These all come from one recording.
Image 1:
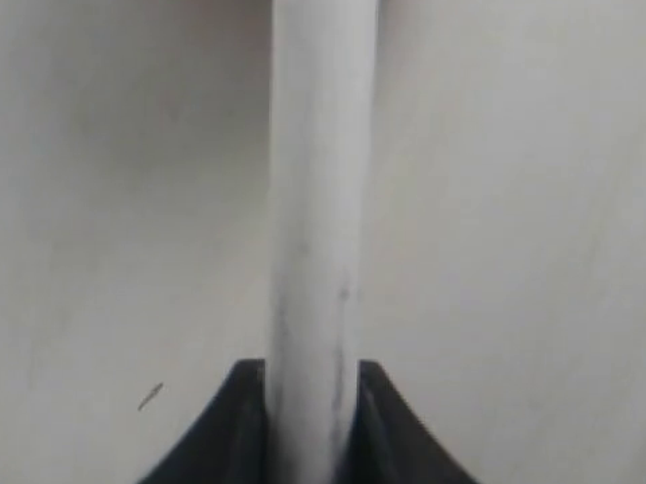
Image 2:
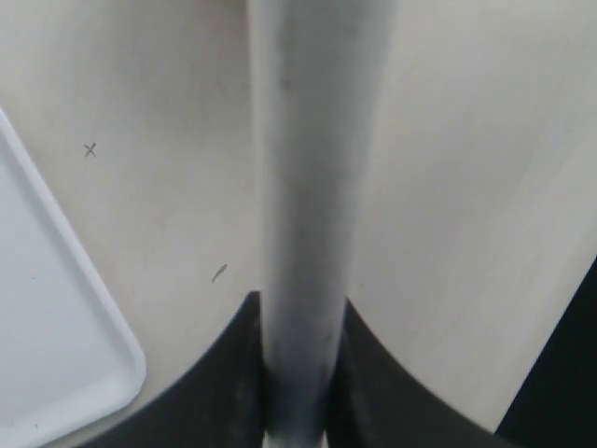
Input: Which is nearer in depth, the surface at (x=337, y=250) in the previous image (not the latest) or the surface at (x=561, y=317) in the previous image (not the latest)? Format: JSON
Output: {"estimate": "surface at (x=337, y=250) in the previous image (not the latest)"}
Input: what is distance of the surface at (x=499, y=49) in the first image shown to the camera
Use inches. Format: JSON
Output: {"estimate_in": 11.2}
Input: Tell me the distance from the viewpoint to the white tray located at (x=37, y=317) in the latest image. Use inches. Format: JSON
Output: {"estimate_in": 11.1}
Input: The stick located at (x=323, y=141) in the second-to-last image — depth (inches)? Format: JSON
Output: {"estimate_in": 3.2}
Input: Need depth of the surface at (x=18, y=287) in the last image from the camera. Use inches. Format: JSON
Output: {"estimate_in": 11.0}
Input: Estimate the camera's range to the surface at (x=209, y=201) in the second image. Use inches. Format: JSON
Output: {"estimate_in": 10.9}
